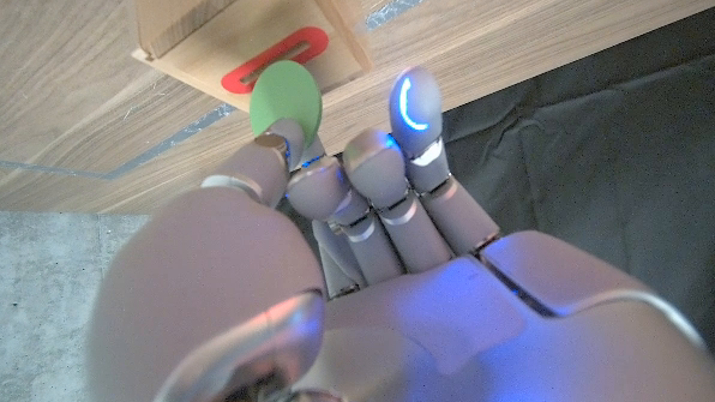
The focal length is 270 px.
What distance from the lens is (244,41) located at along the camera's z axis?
0.127 meters

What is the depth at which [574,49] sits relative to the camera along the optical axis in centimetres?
37.9

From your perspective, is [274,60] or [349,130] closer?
[274,60]

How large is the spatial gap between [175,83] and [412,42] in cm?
24.3

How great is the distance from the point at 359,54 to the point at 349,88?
195mm

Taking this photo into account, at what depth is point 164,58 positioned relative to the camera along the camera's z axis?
0.412 feet

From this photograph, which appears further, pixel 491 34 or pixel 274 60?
pixel 491 34

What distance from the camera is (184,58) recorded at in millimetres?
128

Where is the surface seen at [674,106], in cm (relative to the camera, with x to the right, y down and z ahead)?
(43.0, -11.7, 36.6)

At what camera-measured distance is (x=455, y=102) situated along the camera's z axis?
0.451m

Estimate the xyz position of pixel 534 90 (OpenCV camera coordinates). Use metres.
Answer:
(0.281, -0.160, 0.430)

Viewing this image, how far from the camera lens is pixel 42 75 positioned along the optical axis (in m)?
0.225

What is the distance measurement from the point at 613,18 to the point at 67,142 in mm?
663

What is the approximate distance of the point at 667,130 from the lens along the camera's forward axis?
0.366 m

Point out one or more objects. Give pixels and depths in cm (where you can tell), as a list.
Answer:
- box (239, 33): 12.2 cm
- green coin (287, 100)

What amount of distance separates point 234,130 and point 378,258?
34.1cm

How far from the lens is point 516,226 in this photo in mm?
425

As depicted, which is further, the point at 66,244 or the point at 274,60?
the point at 66,244
